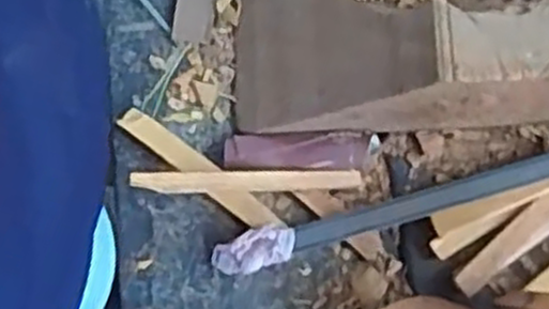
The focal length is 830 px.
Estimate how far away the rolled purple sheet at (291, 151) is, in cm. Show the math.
Opposite edges: (223, 146), (377, 148)
Real size ≈ 12.4 cm
Size in the image = √((377 - 223)² + (148 - 146)²) = 154 px
Distance = focal length × real size / size in the image = 830 × 12.4 / 154 = 66.8 cm
